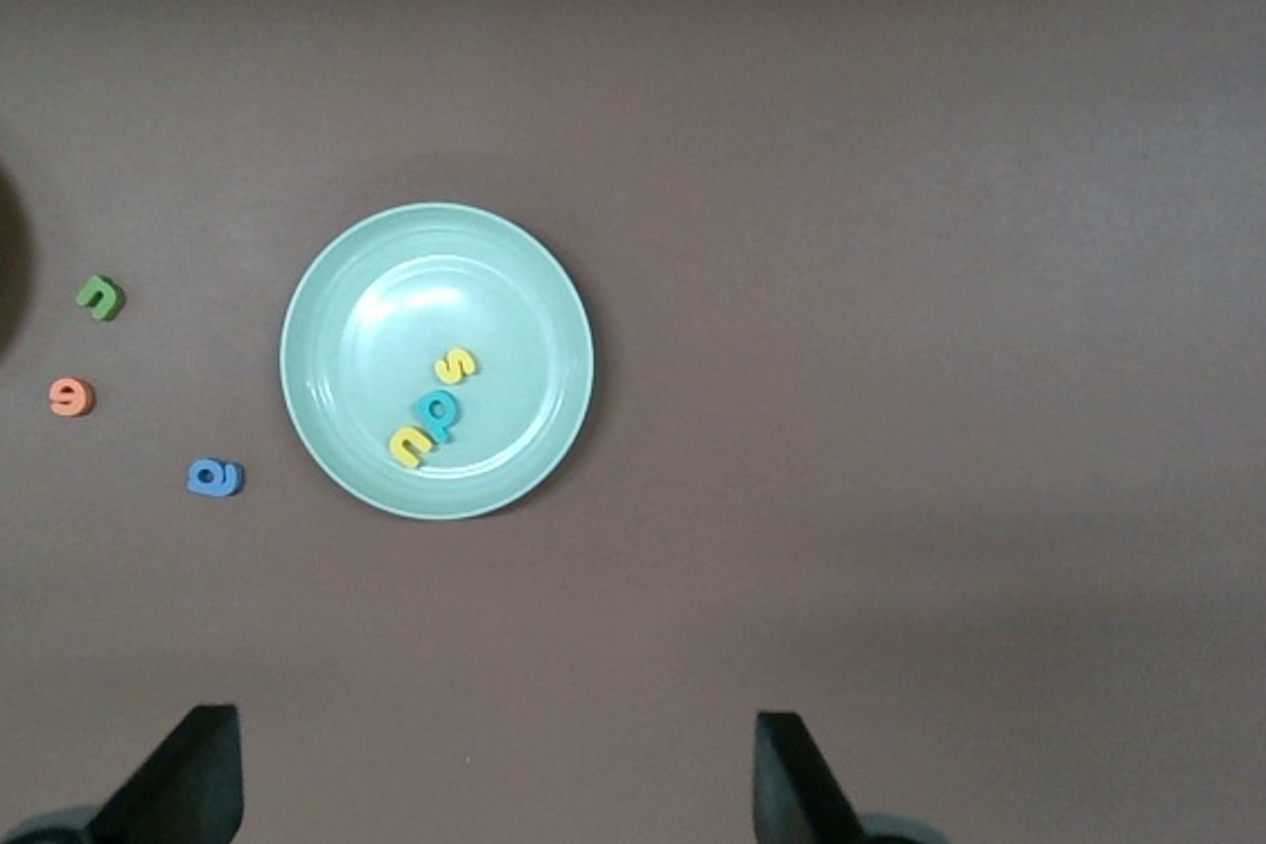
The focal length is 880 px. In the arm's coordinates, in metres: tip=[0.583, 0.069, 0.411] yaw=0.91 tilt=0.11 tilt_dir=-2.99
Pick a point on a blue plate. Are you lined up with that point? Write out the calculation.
Blue plate: at (425, 283)
Going straight down, the gripper lands at: (593, 479)
Gap right in the image ≈ -0.106 m
Gap up in the image ≈ 0.129 m
Image right, in the arm's axes = (cos(yaw), sin(yaw)) = (cos(0.91), sin(0.91)) = (0.614, 0.790)
Image up, in the arm's axes = (-sin(yaw), cos(yaw)) = (-0.790, 0.614)
Move = gap right × image right + gap up × image up = -0.106 × (0.614, 0.790) + 0.129 × (-0.790, 0.614) = (-0.167, -0.005) m
New position = tip + move = (0.583, 0.069) + (-0.167, -0.005) = (0.416, 0.064) m
Length of the move = √((-0.167)² + (-0.005)²) = 0.167 m
Lined up (within 0.02 m)? 0.167 ≥ 0.02, so no
